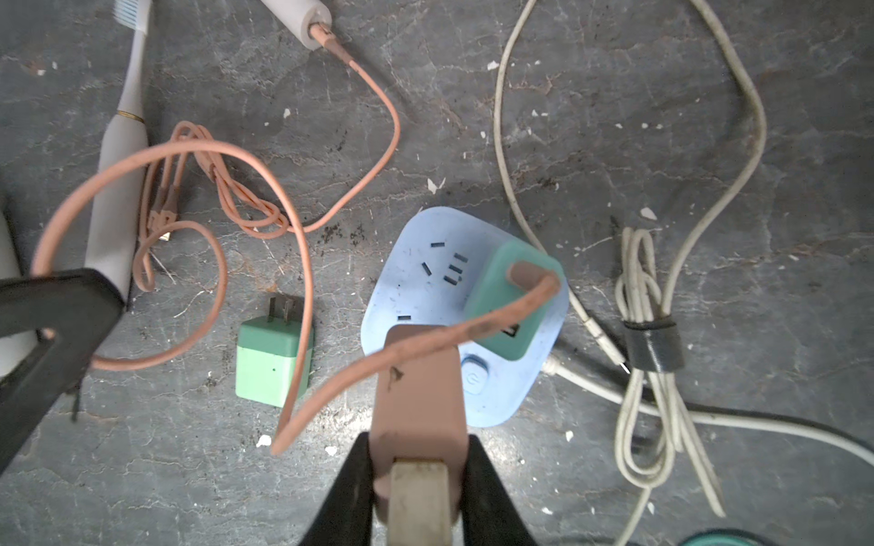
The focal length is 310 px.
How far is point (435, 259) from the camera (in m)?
0.164
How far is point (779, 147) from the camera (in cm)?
16.3
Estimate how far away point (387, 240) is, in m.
0.199
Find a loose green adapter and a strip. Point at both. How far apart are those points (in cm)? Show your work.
Loose green adapter: pixel (270, 363), depth ≈ 18.6 cm
Strip: pixel (411, 284), depth ≈ 16.7 cm
Gap across the image ≈ 9.8 cm
Depth gap = 18.6 - 16.7 = 1.9 cm
Total distance = √(gap across the image² + depth gap²) = √(9.8² + 1.9²) = 10.0 cm
